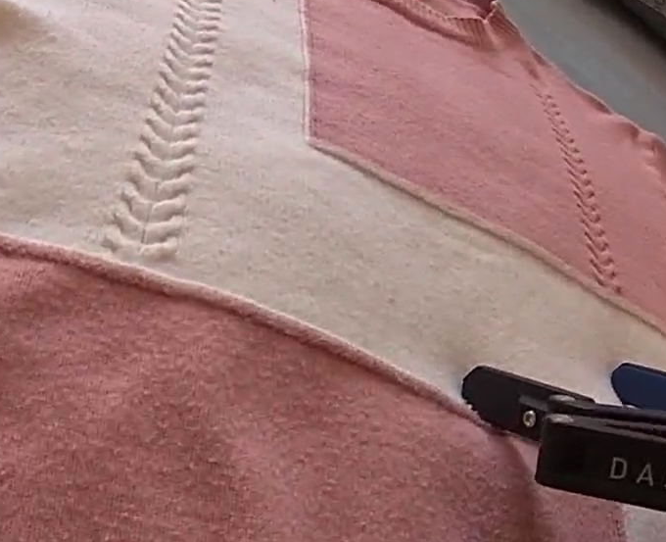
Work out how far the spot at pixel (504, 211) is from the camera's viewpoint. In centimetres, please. Approximately 33.8 centimeters.
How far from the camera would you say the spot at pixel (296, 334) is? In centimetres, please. 21.5 centimeters or so.
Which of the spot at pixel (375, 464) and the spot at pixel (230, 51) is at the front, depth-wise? The spot at pixel (375, 464) is closer to the camera.
